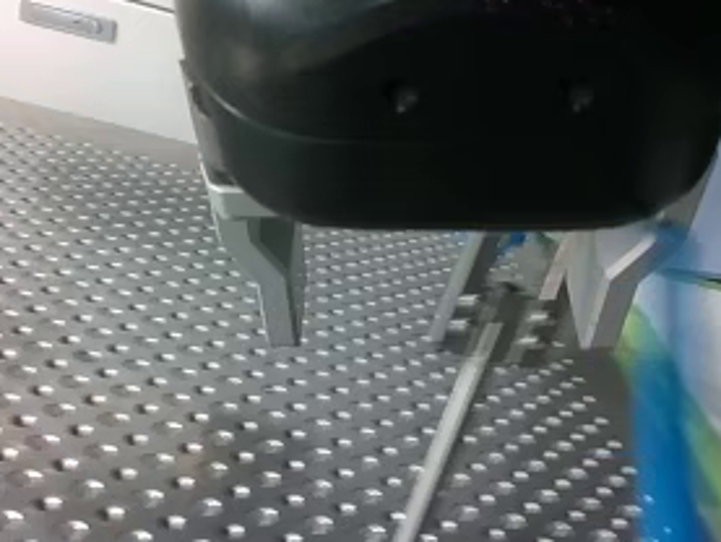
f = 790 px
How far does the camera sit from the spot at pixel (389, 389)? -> 0.377 metres
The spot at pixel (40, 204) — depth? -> 0.463 metres
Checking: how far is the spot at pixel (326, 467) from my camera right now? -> 0.311 metres
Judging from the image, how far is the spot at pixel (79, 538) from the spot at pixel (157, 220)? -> 0.266 metres
